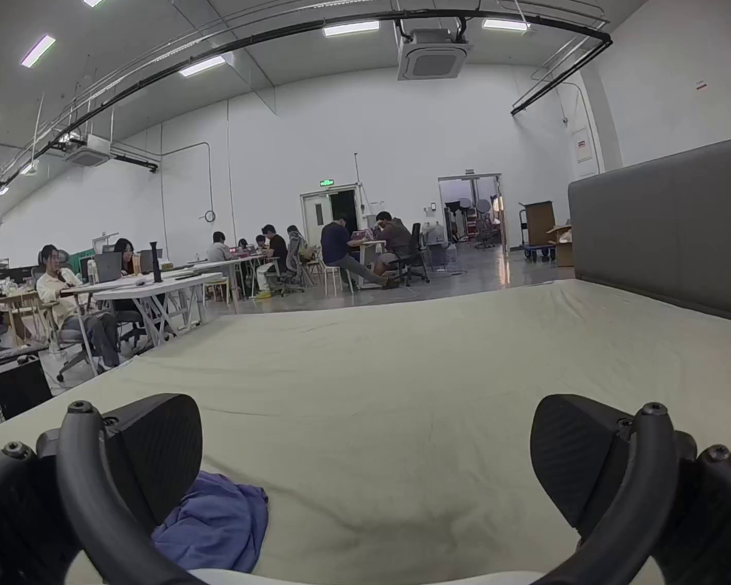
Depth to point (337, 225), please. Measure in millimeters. 4236 millimeters.
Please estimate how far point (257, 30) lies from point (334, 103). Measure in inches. 114.3 inches.
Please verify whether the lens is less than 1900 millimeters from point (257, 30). No.
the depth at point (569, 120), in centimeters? 581.3 centimeters.
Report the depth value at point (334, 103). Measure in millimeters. 6389 millimeters.
